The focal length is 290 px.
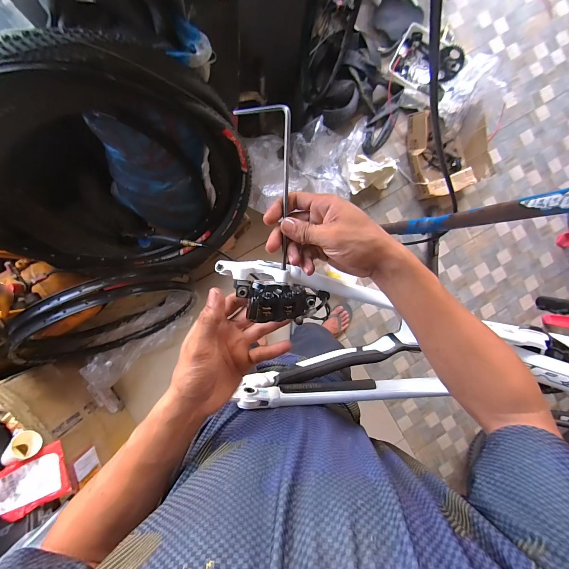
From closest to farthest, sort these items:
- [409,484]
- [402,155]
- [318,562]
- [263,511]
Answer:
[318,562] → [263,511] → [409,484] → [402,155]

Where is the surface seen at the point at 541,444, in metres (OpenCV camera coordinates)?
(0.230, 0.143, 0.257)

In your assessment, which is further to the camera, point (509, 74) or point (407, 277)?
point (509, 74)

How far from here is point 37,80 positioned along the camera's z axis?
49.4 cm

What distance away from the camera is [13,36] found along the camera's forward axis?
0.455m

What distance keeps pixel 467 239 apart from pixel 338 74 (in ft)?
3.224

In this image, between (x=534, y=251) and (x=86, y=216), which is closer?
(x=86, y=216)

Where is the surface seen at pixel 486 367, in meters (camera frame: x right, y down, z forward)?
(0.206, 0.084, 0.294)

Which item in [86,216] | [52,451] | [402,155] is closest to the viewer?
[52,451]

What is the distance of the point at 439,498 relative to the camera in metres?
0.268

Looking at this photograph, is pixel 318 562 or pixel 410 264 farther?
pixel 410 264

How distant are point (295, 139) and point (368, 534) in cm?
125.1

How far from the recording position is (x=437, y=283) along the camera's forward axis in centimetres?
31.0

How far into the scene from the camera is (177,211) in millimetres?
927

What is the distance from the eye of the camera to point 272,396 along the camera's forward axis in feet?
1.279

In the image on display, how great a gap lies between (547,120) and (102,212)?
2102 mm

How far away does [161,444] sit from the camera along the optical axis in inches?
11.94

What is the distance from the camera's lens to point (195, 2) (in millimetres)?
593

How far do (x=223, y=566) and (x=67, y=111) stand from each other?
0.758m

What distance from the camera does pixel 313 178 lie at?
50.27 inches

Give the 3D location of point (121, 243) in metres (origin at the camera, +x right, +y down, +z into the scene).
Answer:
(-0.619, -0.155, 1.095)

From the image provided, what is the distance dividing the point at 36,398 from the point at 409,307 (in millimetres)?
1158

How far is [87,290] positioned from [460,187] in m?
1.530
